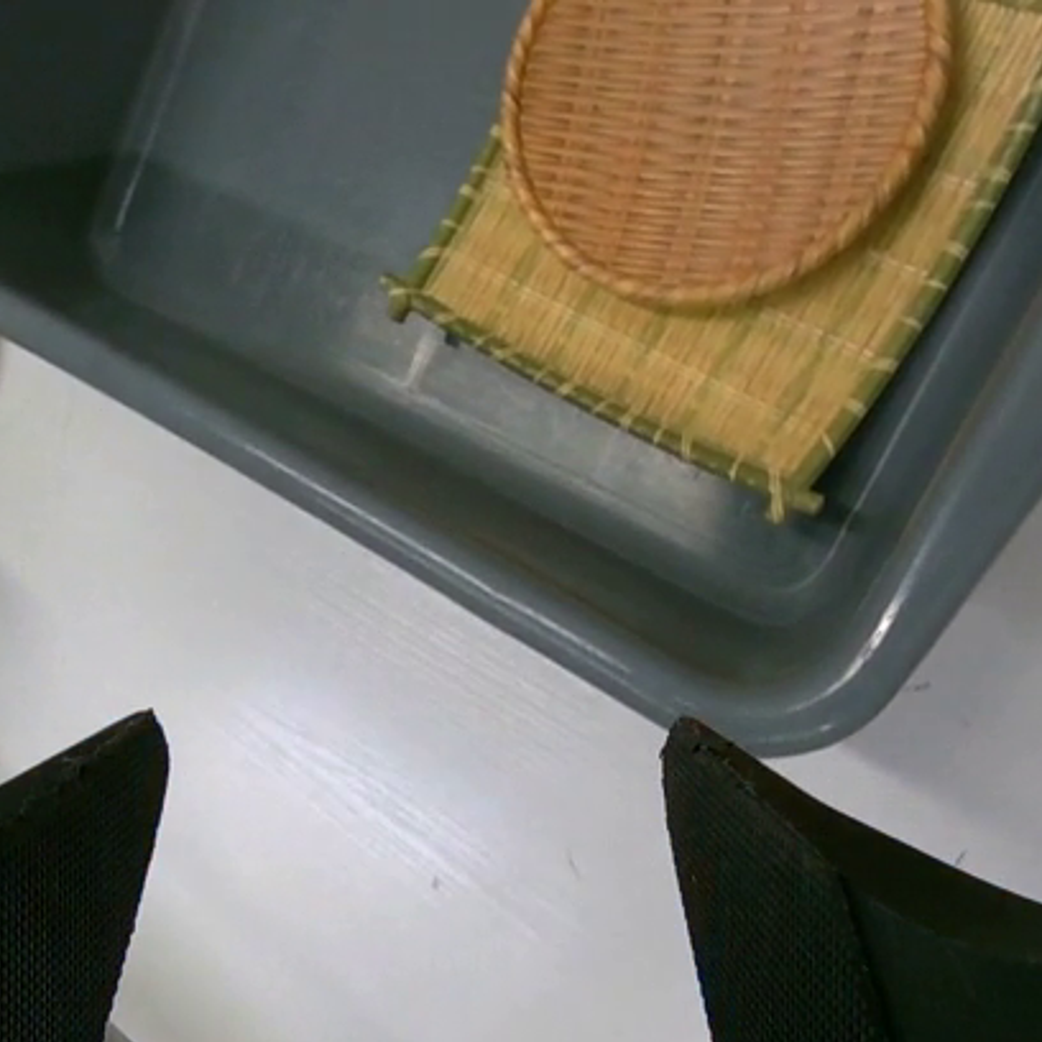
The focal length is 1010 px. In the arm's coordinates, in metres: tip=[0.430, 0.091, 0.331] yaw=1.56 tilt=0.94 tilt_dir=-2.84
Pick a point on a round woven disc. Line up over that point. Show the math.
Round woven disc: at (698, 146)
Going straight down, the gripper lands at: (656, 674)
Gap right in the picture ≈ -0.006 m, after correcting for the viewing angle (in raw pixels, the point is right of the landing spot)
Gap up in the picture ≈ 0.211 m
Picture right, in the arm's axes = (cos(yaw), sin(yaw)) = (cos(1.56), sin(1.56)) = (0.011, 1.000)
Picture up, in the arm's axes = (-sin(yaw), cos(yaw)) = (-1.000, 0.011)
Move = gap right × picture right + gap up × picture up = -0.006 × (0.011, 1.000) + 0.211 × (-1.000, 0.011) = (-0.211, -0.004) m
New position = tip + move = (0.430, 0.091) + (-0.211, -0.004) = (0.219, 0.087) m
Distance to move = √((-0.211)² + (-0.004)²) = 0.211 m
Lined up before the move (within 0.02 m)? 0.211 ≥ 0.02, so no
